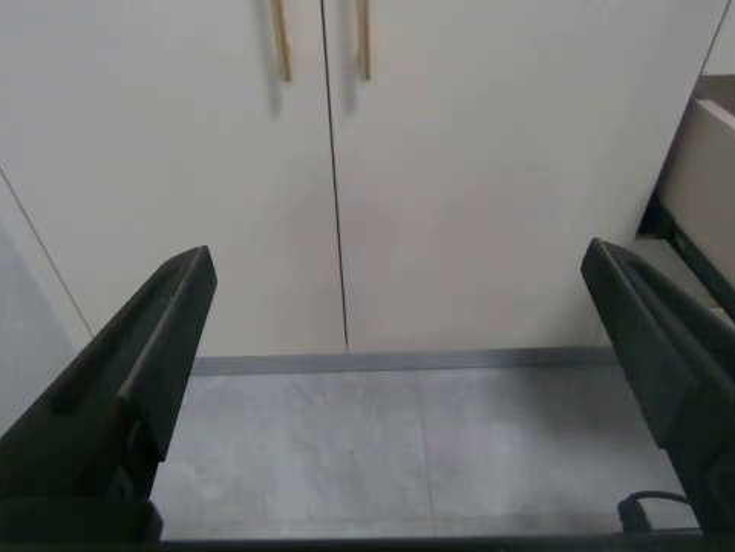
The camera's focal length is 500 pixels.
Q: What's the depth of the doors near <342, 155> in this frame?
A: The doors near <342, 155> sits about 60.6 cm away.
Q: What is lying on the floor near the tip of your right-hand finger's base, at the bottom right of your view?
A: A black cable
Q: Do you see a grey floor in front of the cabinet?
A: Yes, there is a grey floor in front of the cabinet.
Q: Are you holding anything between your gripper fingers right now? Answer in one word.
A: No
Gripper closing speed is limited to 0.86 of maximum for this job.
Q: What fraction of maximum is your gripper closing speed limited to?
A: 0.86 of maximum
